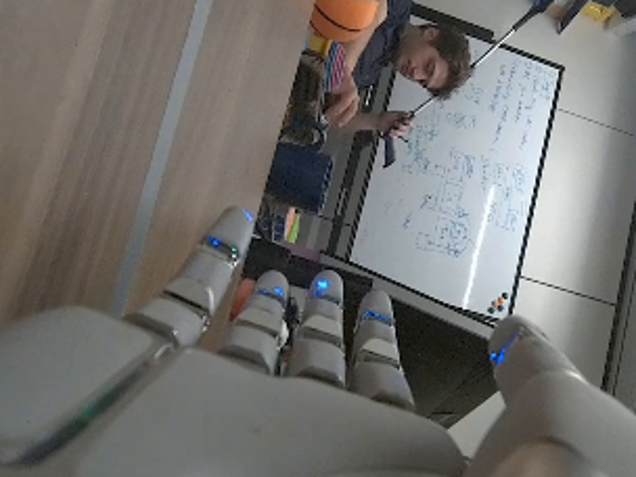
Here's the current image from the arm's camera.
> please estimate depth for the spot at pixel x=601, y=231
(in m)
2.10 m
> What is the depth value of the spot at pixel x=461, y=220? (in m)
1.93 m
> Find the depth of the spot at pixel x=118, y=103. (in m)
0.22 m
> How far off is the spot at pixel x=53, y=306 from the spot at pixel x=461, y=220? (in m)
1.87 m
